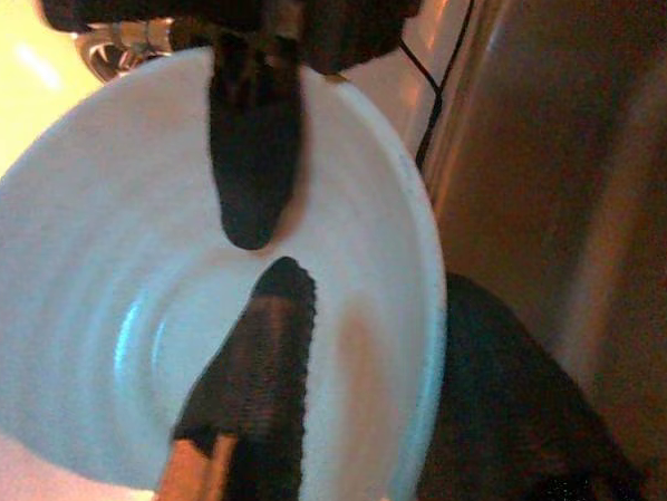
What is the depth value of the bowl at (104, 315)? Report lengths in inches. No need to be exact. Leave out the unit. 6
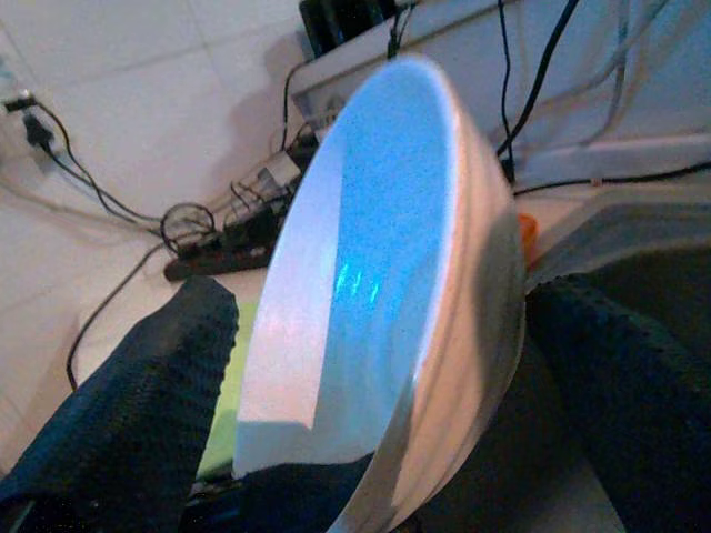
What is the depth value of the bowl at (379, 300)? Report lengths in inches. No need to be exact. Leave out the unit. 9
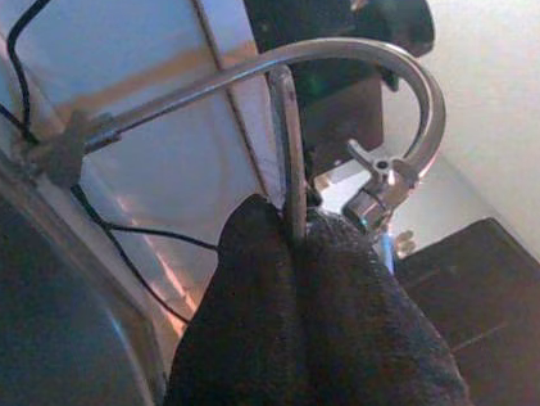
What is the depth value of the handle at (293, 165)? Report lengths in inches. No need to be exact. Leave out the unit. 3
